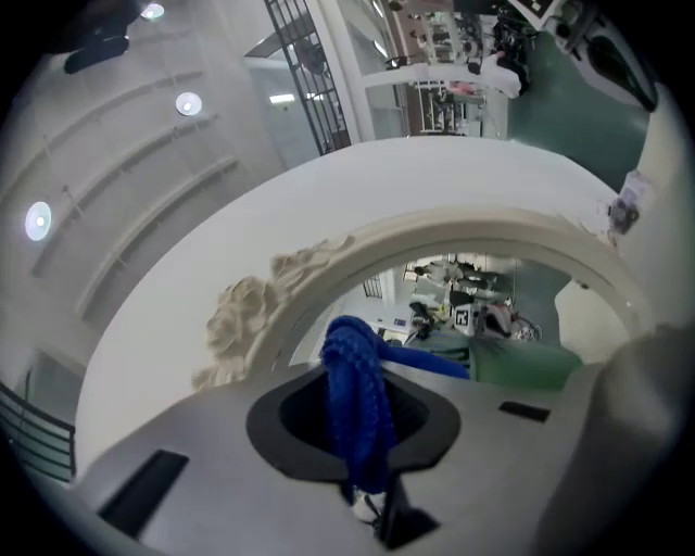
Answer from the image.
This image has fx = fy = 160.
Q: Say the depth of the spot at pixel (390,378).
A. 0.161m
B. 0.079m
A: B
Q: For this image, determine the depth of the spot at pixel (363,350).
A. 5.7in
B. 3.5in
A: B
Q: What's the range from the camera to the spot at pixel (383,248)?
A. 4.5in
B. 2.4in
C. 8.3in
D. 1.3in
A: C
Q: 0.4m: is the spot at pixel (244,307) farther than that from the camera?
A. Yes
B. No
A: B
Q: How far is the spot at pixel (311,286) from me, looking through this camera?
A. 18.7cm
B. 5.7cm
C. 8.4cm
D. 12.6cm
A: A
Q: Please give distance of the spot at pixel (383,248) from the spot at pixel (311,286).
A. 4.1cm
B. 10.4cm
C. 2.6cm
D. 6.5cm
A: B
